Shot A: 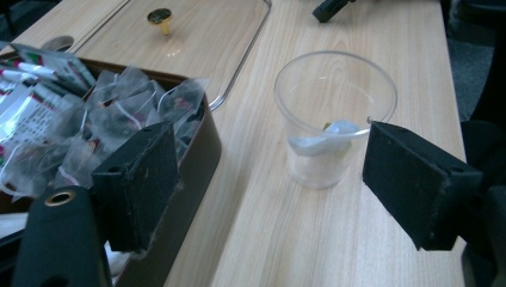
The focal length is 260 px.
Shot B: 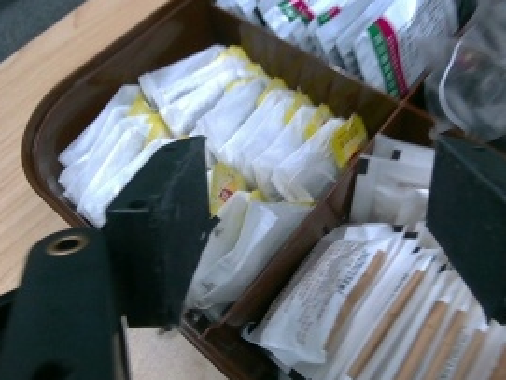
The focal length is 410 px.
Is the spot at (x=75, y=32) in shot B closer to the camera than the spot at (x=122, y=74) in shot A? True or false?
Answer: False.
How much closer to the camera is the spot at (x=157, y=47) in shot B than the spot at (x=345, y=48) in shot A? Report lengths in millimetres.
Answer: 101 millimetres.
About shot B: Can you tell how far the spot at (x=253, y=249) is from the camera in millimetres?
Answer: About 138 millimetres.
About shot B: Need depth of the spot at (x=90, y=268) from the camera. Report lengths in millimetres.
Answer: About 68 millimetres.
